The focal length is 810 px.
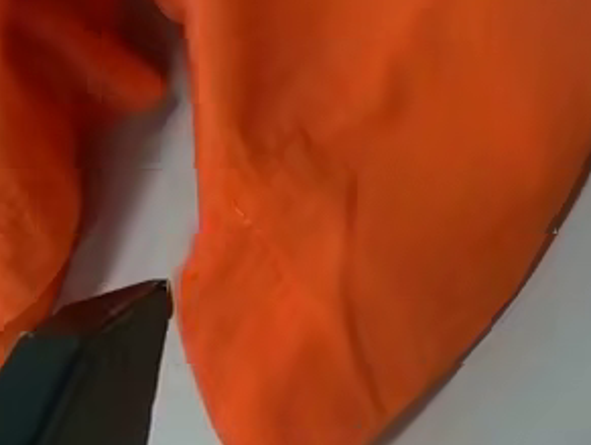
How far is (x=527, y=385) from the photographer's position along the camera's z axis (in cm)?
13.5

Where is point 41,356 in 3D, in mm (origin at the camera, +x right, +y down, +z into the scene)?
(-23, 12, 76)

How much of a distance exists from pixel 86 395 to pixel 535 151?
0.096 metres

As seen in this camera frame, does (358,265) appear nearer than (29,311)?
Yes

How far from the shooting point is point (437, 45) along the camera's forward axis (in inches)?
5.97

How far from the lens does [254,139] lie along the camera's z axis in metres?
0.162

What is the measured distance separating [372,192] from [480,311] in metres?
0.030

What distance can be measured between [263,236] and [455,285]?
1.52 inches

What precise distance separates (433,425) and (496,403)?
1.3 centimetres

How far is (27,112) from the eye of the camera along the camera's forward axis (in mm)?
216

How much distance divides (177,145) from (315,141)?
0.082 meters

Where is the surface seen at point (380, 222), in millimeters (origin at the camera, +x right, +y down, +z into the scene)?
(16, 0, 150)

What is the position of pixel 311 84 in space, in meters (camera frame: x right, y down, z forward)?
(0.003, -0.028, 0.164)

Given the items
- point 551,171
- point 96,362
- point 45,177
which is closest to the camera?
point 96,362

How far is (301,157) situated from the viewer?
0.522 feet

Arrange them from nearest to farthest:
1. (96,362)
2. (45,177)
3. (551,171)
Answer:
(96,362) → (551,171) → (45,177)

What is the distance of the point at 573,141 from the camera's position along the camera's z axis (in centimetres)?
14.0

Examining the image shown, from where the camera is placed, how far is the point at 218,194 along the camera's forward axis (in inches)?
6.43

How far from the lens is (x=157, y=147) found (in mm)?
238

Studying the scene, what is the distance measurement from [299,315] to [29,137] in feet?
0.339

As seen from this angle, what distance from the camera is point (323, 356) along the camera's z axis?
15.0cm

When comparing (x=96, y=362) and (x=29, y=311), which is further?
(x=29, y=311)

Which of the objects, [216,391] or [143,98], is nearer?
[216,391]
